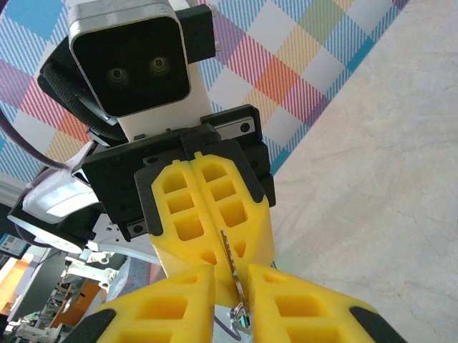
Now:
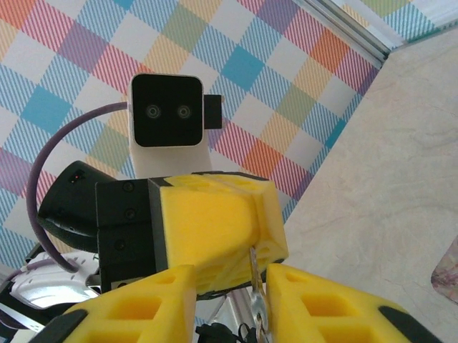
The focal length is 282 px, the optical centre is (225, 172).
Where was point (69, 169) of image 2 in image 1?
moved
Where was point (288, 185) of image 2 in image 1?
[302, 109]
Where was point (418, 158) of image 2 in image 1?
[457, 89]
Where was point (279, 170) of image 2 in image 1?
[294, 93]
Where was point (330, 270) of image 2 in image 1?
[340, 198]
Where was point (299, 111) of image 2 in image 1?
[324, 24]
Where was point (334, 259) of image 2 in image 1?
[345, 188]
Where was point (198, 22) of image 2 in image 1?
out of view
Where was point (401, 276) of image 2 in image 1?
[414, 209]
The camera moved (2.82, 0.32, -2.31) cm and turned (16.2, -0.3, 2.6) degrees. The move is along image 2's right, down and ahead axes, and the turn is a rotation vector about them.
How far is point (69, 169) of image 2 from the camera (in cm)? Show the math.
In image 1: it moved, so can't triangulate
Depth by eye ~ 21.3 cm
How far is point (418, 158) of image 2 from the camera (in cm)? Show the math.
In image 1: (457, 89)
Lens distortion: small
With the camera's turn undone = (457, 89) rotated by (-16.2, 0.3, -2.6) degrees = (447, 161)
Disparity in x = 447 - 418 = 29 px
Pixels from centre = 447 - 225 = 222 px
Depth = (focal length * move right - pixels from centre * move ahead) / disparity = (282 * 2.82 - 222 * (-2.31)) / 29 = (795.24 - (-512.82)) / 29 = 1308.06 / 29 = 45.1 cm
